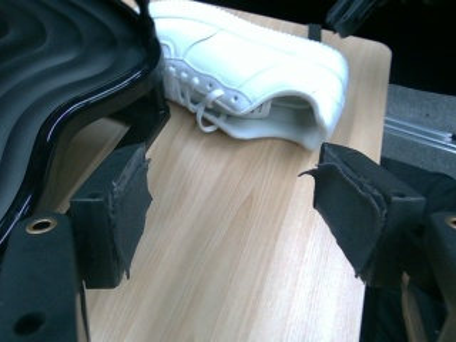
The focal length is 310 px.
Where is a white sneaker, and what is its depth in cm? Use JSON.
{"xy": [255, 77], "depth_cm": 29.9}
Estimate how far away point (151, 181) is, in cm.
32.8
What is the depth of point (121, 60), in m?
0.280
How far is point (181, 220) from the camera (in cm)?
30.4
